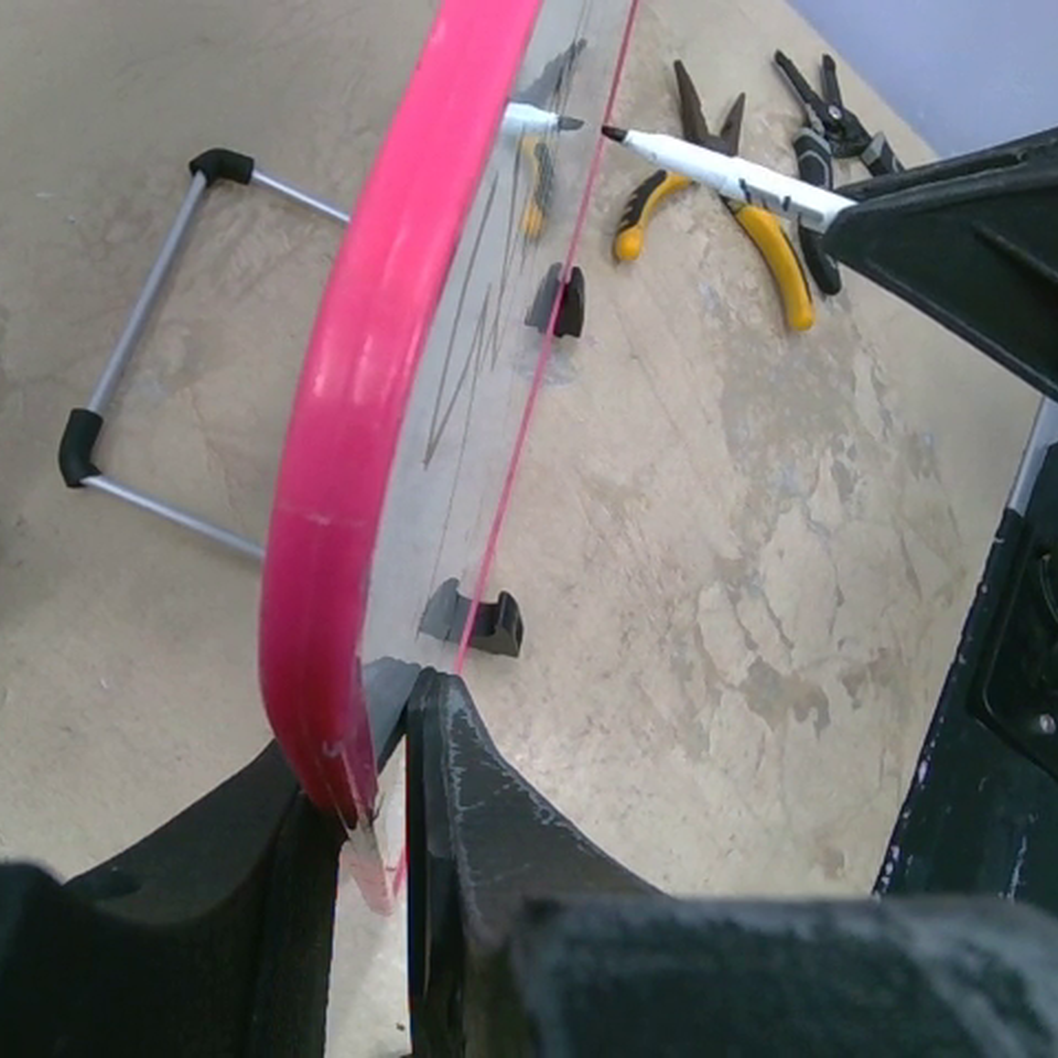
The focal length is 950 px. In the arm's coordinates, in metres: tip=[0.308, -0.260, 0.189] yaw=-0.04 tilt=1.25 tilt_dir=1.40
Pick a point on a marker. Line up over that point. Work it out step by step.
Marker: at (735, 177)
Going straight down, the gripper lands at: (214, 806)
Gap right in the picture ≈ 0.099 m
Gap up in the picture ≈ 0.151 m
Picture right, in the arm's axes = (cos(yaw), sin(yaw)) = (cos(-0.04), sin(-0.04)) = (0.999, -0.040)
Picture up, in the arm's axes = (-sin(yaw), cos(yaw)) = (0.040, 0.999)
Move = gap right × picture right + gap up × picture up = 0.099 × (0.999, -0.040) + 0.151 × (0.040, 0.999) = (0.105, 0.147) m
Target = tip + move = (0.308, -0.260) + (0.105, 0.147) = (0.413, -0.113) m
Length of the move = √(0.105² + 0.147²) = 0.181 m
Already lined up (within 0.02 m)? 0.181 ≥ 0.02, so no
